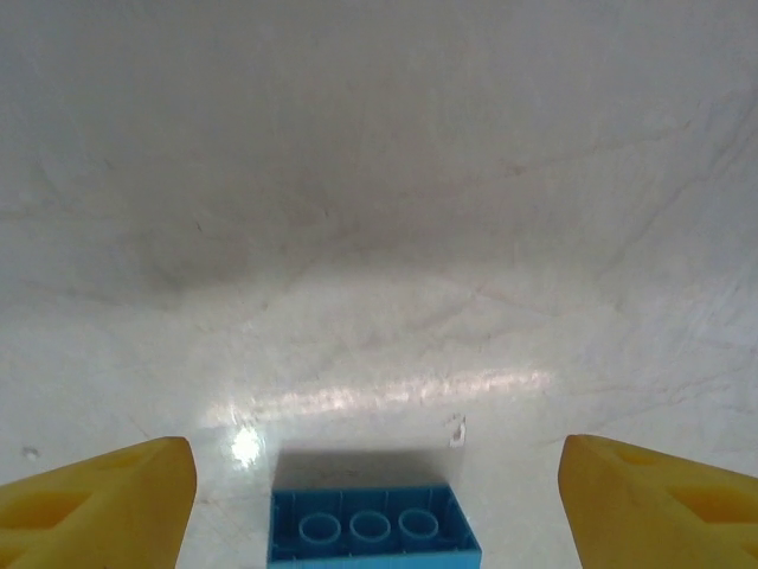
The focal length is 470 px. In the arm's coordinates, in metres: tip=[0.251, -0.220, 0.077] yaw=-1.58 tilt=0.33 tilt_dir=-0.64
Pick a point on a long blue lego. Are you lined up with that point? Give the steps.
Long blue lego: at (374, 534)
Where the gripper would land: (338, 361)
Offset right in the picture ≈ 0.008 m
Offset up in the picture ≈ -0.053 m
Picture right, in the arm's axes = (cos(yaw), sin(yaw)) = (cos(-1.58), sin(-1.58)) = (-0.009, -1.000)
Picture up, in the arm's axes = (-sin(yaw), cos(yaw)) = (1.000, -0.009)
Move = offset right × picture right + offset up × picture up = 0.008 × (-0.009, -1.000) + (-0.053) × (1.000, -0.009) = (-0.053, -0.008) m
Target = tip + move = (0.251, -0.220) + (-0.053, -0.008) = (0.198, -0.228) m
Distance to move = √((-0.053)² + (-0.008)²) = 0.054 m
Lined up (within 0.02 m)? 0.054 ≥ 0.02, so no
